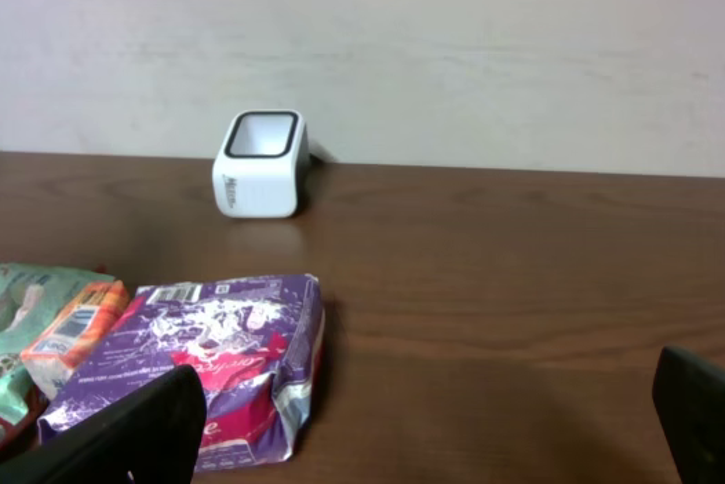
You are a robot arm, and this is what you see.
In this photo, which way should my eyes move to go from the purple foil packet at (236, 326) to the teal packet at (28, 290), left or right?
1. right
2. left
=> 2
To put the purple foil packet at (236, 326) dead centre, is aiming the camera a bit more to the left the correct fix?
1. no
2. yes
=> 2
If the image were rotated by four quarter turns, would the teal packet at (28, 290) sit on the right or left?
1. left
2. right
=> 1
